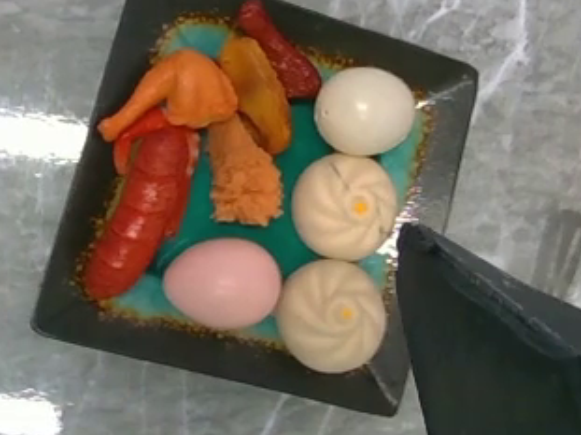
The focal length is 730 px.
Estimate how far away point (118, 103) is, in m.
0.39
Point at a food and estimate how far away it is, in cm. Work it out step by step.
Position in the image: (363, 105)
Edges: (316, 112), (415, 112)
Apparent size = 415 − 316 = 99 px
True size ≈ 5.5 cm
Distance from the camera = focal length × true size ÷ apparent size = 730 × 5.5 ÷ 99 = 40.6 cm
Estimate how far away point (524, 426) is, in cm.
8.8
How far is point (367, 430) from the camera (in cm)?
42.3
